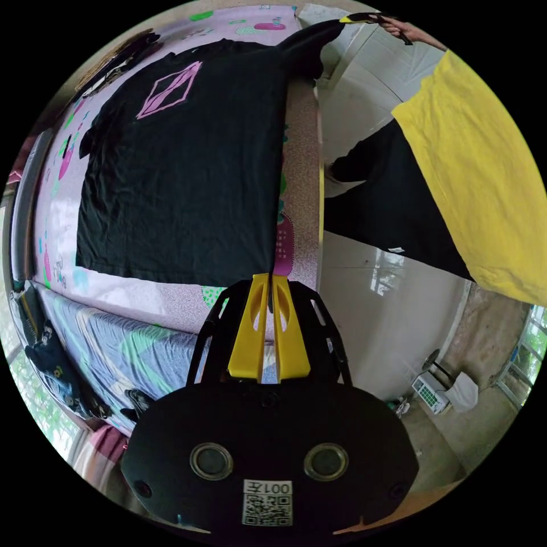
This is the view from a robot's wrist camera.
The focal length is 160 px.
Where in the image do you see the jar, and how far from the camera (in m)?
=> There isn't a jar in this view.
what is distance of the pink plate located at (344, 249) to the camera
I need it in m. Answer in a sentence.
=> I can't find the pink plate in this picture.
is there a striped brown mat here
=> No.
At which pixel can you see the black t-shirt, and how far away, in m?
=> (182, 182), 0.234 m
